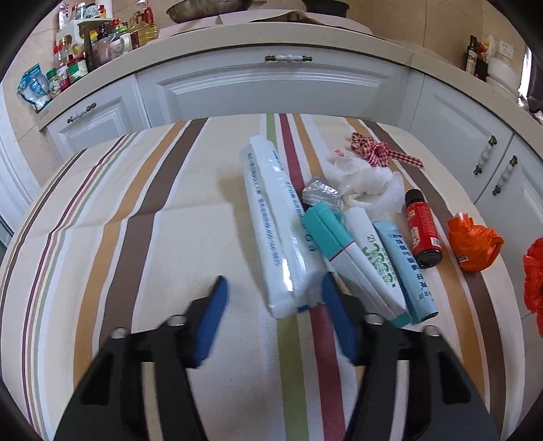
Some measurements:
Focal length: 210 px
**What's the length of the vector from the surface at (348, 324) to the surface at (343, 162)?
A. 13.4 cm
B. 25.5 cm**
A

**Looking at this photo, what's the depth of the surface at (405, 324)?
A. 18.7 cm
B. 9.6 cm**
B

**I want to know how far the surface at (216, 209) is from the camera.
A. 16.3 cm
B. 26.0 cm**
A

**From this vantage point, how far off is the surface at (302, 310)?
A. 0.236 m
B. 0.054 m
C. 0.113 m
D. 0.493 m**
C

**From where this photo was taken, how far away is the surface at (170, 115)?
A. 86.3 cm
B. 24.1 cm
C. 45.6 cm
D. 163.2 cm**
C

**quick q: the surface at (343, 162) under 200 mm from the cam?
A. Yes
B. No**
A

